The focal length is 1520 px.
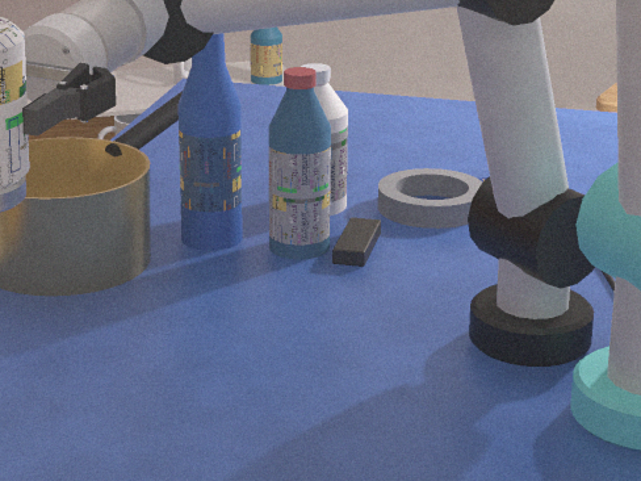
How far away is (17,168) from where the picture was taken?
943mm

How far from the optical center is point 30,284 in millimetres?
1369

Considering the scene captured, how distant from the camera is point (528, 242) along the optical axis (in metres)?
1.211

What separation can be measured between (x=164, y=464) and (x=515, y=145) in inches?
14.32

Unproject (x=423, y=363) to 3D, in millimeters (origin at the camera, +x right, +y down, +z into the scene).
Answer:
(85, 101, 1258)

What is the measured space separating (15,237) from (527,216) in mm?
458

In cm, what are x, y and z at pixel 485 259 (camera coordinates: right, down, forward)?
(15.7, 1.8, 146.0)

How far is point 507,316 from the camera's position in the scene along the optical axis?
1.262 meters

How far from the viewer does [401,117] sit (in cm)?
186.7

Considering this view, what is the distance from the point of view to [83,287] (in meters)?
1.375

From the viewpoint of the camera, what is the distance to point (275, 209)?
4.750 feet

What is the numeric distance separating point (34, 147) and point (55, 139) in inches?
0.86

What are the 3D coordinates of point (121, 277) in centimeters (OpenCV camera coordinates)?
(-18.3, 3.4, 139.5)

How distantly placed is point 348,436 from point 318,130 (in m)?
0.368

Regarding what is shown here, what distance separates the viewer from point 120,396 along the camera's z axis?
1.199m

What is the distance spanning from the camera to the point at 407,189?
160.8 centimetres
